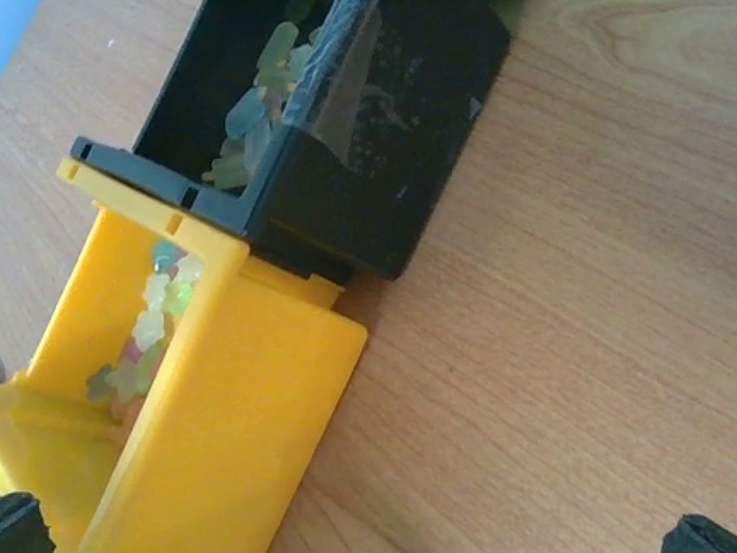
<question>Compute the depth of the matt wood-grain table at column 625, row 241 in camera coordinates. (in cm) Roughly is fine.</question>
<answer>20 centimeters</answer>
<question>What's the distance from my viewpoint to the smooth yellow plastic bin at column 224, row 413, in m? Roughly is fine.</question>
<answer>0.21 meters</answer>
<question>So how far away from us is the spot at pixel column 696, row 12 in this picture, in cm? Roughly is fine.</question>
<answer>21 centimeters</answer>
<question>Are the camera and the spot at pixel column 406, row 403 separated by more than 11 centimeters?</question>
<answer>yep</answer>
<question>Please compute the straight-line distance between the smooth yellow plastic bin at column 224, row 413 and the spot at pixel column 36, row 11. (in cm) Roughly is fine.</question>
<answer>62 centimeters</answer>
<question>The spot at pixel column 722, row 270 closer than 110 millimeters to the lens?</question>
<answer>nope</answer>
